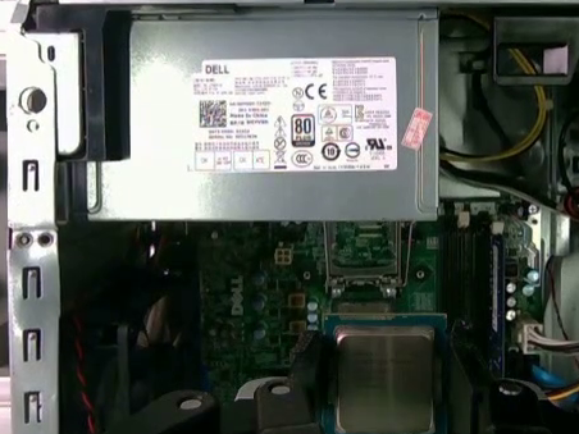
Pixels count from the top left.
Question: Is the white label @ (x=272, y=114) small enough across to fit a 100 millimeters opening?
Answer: Yes.

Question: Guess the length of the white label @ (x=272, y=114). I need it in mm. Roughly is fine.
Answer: About 76 millimeters.

